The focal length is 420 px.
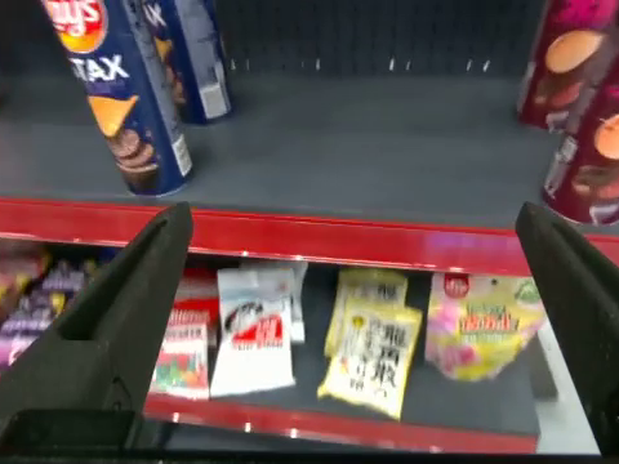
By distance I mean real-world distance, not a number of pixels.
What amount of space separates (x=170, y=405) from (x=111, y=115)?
0.54m

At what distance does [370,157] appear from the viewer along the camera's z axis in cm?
42.5

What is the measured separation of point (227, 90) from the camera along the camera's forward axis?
1.600 ft

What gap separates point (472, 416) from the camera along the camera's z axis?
64.9cm

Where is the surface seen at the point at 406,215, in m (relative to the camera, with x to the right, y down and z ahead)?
(0.082, -0.013, 0.354)

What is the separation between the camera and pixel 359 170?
41.0 cm

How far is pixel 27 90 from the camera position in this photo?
2.078 ft

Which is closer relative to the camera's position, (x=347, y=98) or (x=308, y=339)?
(x=347, y=98)

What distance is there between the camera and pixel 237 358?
0.72 meters

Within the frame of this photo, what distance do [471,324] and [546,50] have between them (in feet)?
1.23

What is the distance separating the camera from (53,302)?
33.55 inches

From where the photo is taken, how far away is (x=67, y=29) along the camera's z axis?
28.6 centimetres

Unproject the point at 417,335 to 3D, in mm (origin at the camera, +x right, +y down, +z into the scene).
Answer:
(189, 181, 739)

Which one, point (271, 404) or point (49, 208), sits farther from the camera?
point (271, 404)

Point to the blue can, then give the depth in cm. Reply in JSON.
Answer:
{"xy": [120, 96], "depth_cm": 32.1}

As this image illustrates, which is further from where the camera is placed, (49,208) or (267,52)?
(267,52)

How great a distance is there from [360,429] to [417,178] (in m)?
0.45

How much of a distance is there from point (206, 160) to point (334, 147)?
0.13m
